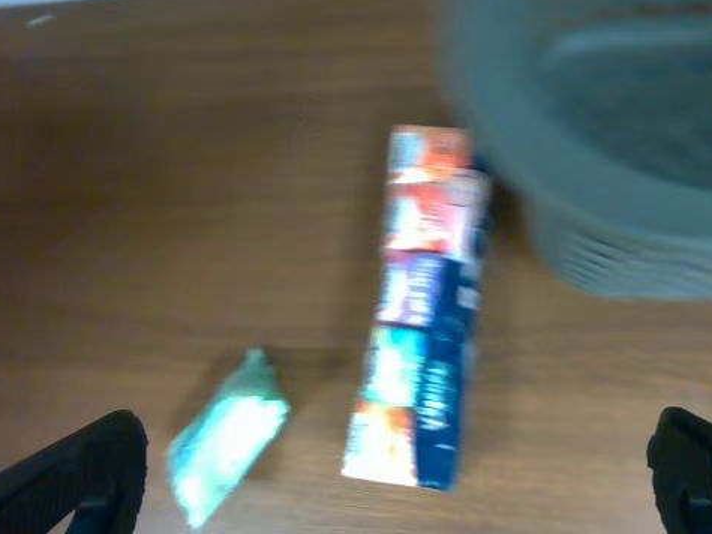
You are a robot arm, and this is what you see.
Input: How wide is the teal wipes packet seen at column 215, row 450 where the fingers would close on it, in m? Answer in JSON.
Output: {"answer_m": 0.055}
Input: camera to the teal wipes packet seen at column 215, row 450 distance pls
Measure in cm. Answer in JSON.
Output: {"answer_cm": 36.3}
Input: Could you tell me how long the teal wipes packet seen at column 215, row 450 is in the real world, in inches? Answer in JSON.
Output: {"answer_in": 4.3}
